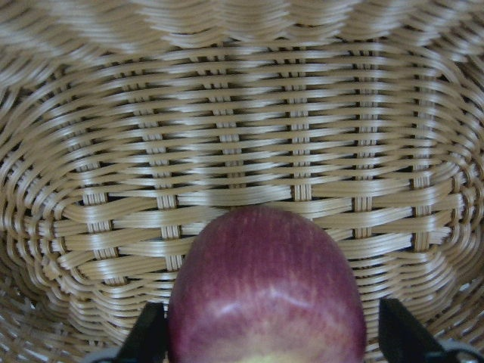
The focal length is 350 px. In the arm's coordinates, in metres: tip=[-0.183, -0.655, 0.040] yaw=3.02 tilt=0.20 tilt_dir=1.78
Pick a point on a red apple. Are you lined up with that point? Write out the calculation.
Red apple: pixel (265, 293)
Spot straight below the gripper: (263, 279)
Offset right in the image ~ -0.007 m
Offset up in the image ~ 0.035 m, after correcting for the viewing angle (in raw pixels, the point is below the landing spot)
Image right, in the arm's axes = (cos(yaw), sin(yaw)) = (cos(3.02), sin(3.02)) = (-0.993, 0.121)
Image up, in the arm's axes = (-sin(yaw), cos(yaw)) = (-0.121, -0.993)
Move = offset right * image right + offset up * image up = -0.007 * (-0.993, 0.121) + 0.035 * (-0.121, -0.993) = (0.003, -0.036) m
Target = tip + move = (-0.183, -0.655) + (0.003, -0.036) = (-0.180, -0.691) m
Length of the move = sqrt(0.003**2 + (-0.036)**2) = 0.036 m
Lined up (within 0.02 m)? 0.036 >= 0.02, so no
